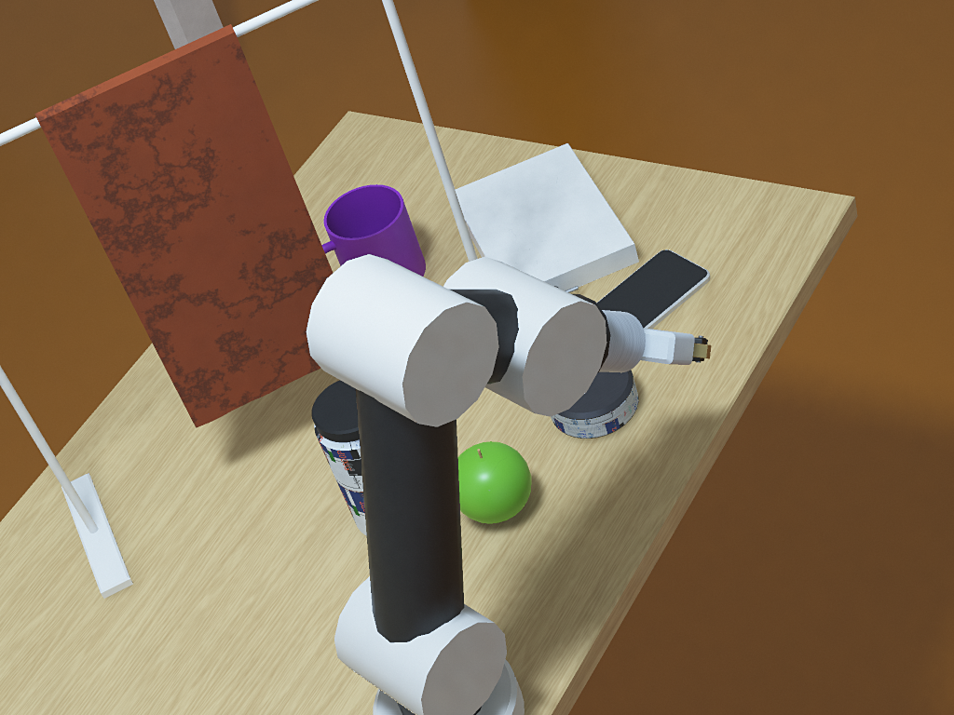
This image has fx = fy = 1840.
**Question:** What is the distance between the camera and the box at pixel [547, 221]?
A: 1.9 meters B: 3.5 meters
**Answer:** A

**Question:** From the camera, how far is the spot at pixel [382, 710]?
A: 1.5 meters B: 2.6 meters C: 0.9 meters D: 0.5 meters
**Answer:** A

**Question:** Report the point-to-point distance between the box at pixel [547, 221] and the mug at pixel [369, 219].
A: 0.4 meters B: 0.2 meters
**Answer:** B

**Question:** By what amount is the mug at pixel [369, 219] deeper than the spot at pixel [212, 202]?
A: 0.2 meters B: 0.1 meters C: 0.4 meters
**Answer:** C

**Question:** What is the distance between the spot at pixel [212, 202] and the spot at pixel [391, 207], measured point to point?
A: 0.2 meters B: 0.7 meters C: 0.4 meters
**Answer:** C

